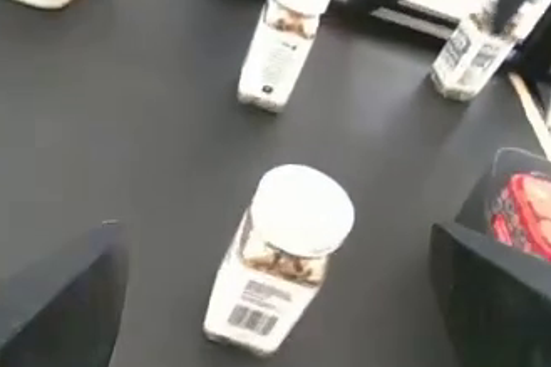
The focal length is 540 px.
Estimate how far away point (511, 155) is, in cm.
36.0
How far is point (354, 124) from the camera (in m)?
0.482
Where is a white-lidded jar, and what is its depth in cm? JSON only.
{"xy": [295, 227], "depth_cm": 23.6}
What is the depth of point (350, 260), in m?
0.369
